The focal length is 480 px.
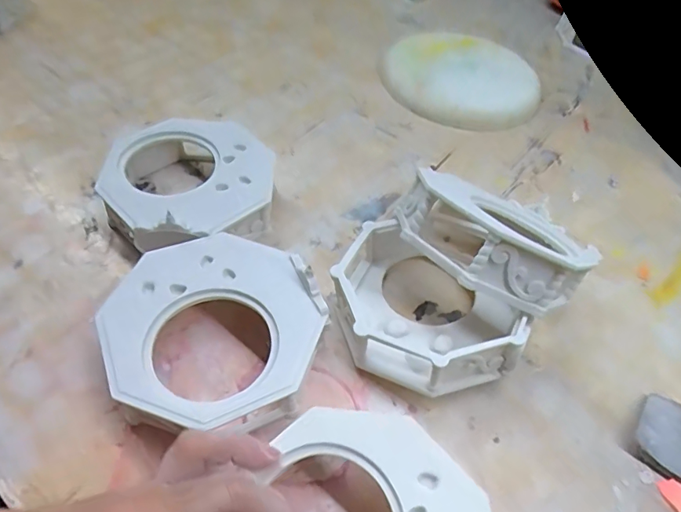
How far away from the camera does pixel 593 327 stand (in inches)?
12.90

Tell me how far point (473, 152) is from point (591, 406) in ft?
0.796

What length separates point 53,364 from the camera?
27.0 cm

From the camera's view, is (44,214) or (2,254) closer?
(2,254)

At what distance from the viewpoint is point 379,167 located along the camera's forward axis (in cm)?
41.6

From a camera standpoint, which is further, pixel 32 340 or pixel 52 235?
pixel 52 235

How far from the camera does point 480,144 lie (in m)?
0.451

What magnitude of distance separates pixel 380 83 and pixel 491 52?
12.6 cm

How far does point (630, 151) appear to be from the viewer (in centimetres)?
45.9

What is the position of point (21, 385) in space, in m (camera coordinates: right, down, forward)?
(-0.176, 0.072, 0.263)

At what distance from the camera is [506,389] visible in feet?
0.961

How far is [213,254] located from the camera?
0.954 feet

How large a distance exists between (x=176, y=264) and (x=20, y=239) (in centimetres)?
12.6

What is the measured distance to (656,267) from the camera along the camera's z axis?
1.218ft

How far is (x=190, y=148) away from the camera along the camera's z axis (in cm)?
38.6

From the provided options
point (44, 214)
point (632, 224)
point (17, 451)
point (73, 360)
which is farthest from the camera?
point (632, 224)

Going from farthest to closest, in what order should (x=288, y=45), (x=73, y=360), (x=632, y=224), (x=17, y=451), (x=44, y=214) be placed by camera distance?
(x=288, y=45), (x=632, y=224), (x=44, y=214), (x=73, y=360), (x=17, y=451)

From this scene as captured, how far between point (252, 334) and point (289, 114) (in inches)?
8.81

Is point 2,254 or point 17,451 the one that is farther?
point 2,254

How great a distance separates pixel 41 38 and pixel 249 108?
215 millimetres

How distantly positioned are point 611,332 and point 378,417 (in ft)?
0.624

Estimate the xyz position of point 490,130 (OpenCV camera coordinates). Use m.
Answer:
(0.148, -0.123, 0.469)

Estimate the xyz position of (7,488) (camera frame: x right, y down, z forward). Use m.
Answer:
(-0.164, 0.115, 0.235)
